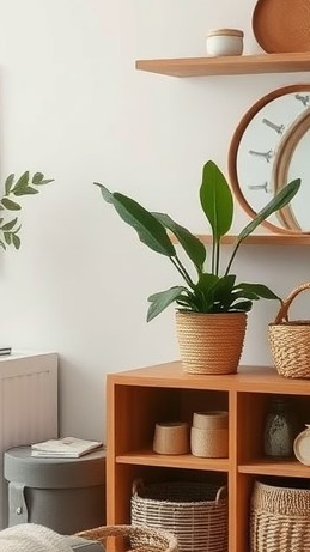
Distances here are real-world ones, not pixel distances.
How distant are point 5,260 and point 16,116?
49cm

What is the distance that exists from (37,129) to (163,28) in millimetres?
570

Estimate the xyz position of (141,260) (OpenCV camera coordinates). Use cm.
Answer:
(-4, -5, 463)

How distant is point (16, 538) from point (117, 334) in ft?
8.20

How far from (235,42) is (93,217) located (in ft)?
2.60

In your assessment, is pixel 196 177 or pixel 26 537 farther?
pixel 196 177

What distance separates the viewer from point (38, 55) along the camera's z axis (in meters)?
4.81

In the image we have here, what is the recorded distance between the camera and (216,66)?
4342mm

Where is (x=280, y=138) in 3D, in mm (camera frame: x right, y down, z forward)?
(390, -427, 4384)

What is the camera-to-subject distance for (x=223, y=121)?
4514 mm

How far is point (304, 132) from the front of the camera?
4.37 m

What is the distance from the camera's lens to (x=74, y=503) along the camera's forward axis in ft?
14.3

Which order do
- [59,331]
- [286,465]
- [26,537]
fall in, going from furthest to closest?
[59,331]
[286,465]
[26,537]

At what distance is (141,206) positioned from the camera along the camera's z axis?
4441 mm

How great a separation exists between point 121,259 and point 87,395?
484mm

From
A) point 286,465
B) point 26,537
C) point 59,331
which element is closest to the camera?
point 26,537

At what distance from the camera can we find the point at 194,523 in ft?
13.6

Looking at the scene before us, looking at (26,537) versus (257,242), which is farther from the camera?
(257,242)

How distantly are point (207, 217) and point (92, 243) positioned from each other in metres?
0.64

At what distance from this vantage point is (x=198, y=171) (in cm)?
455

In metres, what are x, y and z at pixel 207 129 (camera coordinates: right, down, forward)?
(0.17, -0.47, 4.54)

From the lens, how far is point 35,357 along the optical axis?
15.2 ft
